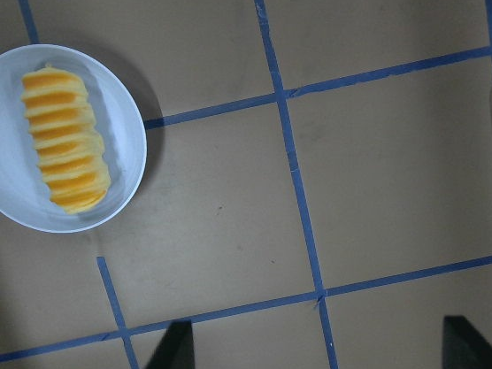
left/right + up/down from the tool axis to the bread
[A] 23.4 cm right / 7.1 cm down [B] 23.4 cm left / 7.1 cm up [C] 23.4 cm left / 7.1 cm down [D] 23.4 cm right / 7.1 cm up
B
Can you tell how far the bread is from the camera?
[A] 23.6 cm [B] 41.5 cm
B
